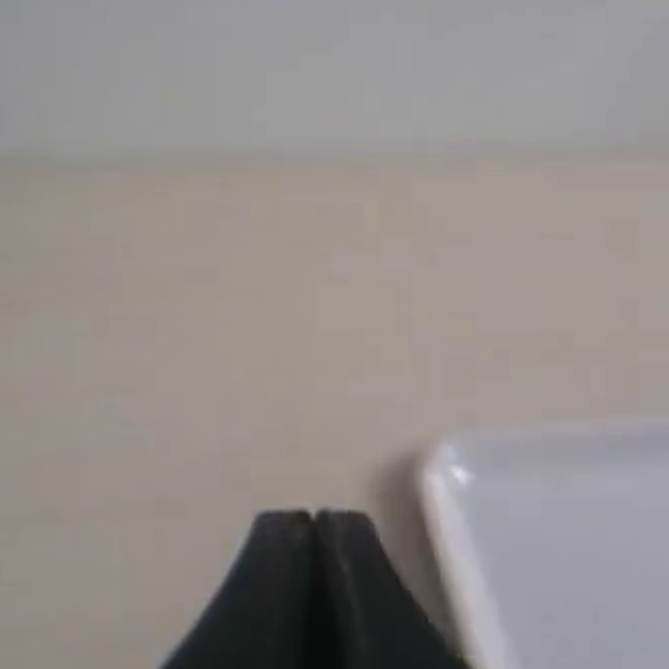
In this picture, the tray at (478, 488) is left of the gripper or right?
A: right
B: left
A
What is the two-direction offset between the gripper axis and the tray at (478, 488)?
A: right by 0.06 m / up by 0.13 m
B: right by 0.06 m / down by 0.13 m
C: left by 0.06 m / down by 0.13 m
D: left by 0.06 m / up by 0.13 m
B
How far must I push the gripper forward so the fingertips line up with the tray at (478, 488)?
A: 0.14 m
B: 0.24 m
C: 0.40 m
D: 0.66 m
B
